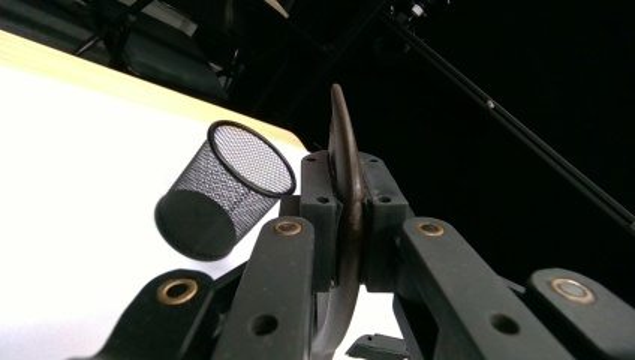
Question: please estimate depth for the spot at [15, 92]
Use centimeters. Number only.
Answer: 27.8

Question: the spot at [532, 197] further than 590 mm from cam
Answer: yep

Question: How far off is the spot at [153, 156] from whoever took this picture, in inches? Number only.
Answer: 13.5

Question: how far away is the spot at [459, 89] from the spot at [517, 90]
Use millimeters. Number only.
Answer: 187

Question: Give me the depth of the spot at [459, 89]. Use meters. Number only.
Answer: 1.190

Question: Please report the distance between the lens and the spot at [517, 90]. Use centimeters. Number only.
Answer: 109.8

